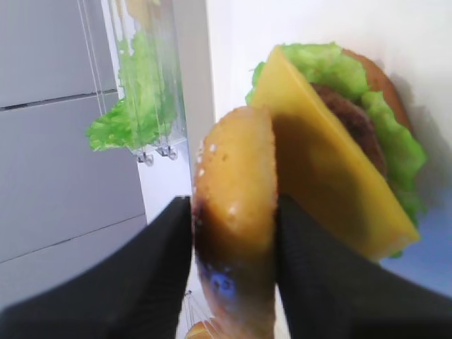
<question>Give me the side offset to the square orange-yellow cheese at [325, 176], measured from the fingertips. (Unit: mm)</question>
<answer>right: 39 millimeters</answer>
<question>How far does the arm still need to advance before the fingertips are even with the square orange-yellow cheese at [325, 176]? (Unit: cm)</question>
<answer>2.3 centimeters</answer>
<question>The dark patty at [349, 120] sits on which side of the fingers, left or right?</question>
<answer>right</answer>
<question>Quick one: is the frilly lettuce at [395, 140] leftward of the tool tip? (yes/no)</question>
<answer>no</answer>
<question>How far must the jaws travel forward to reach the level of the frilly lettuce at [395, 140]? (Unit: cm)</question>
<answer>2.6 centimeters</answer>
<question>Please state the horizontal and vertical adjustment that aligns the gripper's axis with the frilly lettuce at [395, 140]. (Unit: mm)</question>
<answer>right: 66 millimeters / up: 25 millimeters</answer>
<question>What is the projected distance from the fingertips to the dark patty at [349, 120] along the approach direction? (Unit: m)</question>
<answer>0.028 meters</answer>
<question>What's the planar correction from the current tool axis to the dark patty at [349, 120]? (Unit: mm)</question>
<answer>right: 47 millimeters / up: 33 millimeters</answer>
